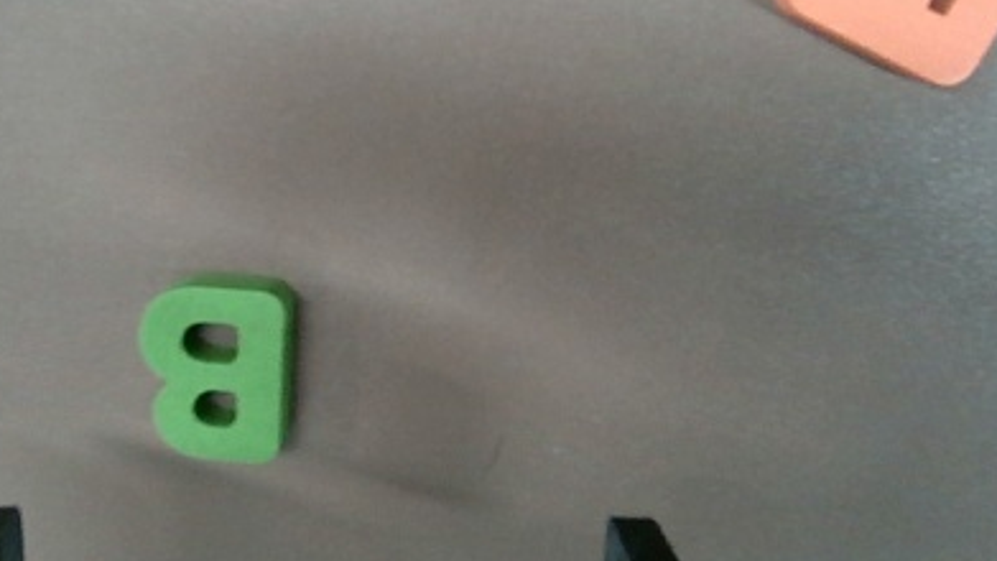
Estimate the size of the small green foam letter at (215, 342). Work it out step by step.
Real span ≈ 3.2 cm
Endpoints: (210, 458), (218, 277)
Apparent span = √((218 − 210)² + (458 − 277)²) = 181 px
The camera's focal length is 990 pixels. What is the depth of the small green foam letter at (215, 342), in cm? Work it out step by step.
Distance = focal length × real span / apparent span = 990 × 3.2 / 181 = 17.5 cm
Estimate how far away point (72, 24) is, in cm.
16.5
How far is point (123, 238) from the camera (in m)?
0.17
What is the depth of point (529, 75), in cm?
16.2
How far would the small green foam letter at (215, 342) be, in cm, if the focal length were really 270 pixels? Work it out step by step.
Distance = focal length × real span / apparent span = 270 × 3.2 / 181 = 4.8 cm
